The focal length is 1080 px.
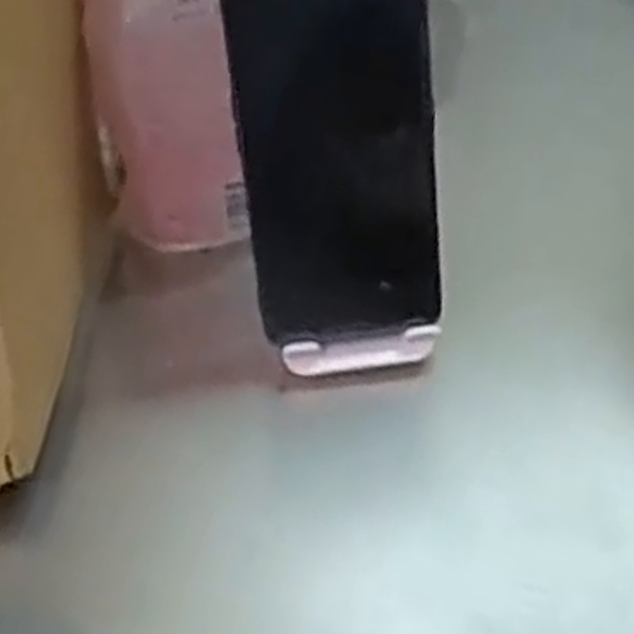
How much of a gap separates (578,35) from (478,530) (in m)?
0.313

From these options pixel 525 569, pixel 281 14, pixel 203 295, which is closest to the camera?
pixel 281 14

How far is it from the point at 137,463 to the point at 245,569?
0.067 metres

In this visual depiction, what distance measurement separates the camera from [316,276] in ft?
1.469

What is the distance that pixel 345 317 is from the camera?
0.459 meters

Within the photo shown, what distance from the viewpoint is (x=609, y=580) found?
44.9 cm

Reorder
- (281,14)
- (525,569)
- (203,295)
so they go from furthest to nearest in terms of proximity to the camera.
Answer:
(203,295) > (525,569) > (281,14)

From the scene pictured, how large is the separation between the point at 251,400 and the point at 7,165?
0.169 meters

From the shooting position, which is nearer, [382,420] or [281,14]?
[281,14]

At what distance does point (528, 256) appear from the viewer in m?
0.523

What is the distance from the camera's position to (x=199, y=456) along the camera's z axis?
478 millimetres

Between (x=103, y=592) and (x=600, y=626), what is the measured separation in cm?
20.9

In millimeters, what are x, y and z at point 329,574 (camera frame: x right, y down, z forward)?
(5, 113, 481)

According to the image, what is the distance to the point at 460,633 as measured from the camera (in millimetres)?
470

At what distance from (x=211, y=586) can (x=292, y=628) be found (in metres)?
0.039

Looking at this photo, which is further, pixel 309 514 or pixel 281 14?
pixel 309 514

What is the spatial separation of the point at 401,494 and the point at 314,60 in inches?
7.65

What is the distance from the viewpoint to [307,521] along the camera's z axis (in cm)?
48.2

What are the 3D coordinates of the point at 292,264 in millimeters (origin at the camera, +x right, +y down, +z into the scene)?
(-10, -22, 444)

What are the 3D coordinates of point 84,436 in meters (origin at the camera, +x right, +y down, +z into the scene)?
(-0.100, 0.051, 0.468)

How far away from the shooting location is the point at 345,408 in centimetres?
48.2

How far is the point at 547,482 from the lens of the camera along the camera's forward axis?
47.0 cm
